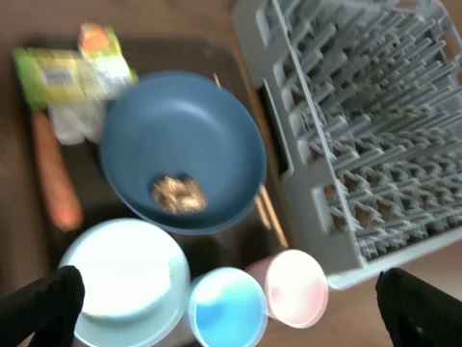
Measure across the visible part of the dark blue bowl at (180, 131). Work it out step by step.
Real size ≈ 20.1 cm
Edge pixels: (124, 94), (245, 215)
Apparent size = √((245 - 124)² + (215 - 94)²) = 171 px
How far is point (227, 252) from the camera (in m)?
0.399
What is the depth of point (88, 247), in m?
0.304
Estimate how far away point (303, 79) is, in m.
0.416
